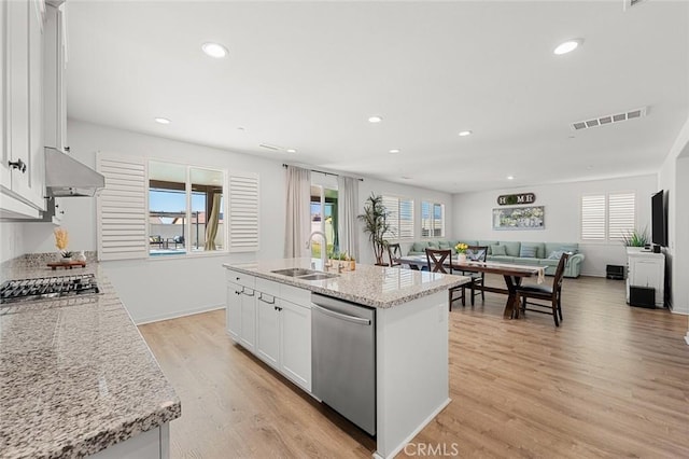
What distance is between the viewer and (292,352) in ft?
8.00

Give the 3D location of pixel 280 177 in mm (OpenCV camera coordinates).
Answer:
(-1194, -973, 5656)

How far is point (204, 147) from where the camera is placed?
4.70 metres

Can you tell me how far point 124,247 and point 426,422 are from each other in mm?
4049

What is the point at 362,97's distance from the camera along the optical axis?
2.97 m

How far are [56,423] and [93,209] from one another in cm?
410

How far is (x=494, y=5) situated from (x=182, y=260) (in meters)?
4.63

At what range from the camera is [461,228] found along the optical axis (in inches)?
421

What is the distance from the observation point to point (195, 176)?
4.74 metres

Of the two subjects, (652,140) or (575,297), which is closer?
(652,140)

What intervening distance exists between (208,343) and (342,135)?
121 inches

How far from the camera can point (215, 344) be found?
3.41 m

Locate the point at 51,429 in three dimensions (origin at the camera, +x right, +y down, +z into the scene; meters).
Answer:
(-0.56, 0.38, 0.58)

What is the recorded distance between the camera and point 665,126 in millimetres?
3766

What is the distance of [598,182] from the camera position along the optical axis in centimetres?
799

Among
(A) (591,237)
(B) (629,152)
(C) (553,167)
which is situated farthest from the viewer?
(A) (591,237)

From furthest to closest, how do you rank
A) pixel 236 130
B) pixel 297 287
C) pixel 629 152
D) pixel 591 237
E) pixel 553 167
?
pixel 591 237 > pixel 553 167 > pixel 629 152 > pixel 236 130 > pixel 297 287

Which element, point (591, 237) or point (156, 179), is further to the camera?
point (591, 237)

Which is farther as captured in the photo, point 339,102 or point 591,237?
point 591,237

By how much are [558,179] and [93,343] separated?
9.46 metres

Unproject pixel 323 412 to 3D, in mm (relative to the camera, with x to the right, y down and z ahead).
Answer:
(-150, 1308, 2176)

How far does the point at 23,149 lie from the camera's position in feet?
3.15

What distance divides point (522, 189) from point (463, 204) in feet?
6.28
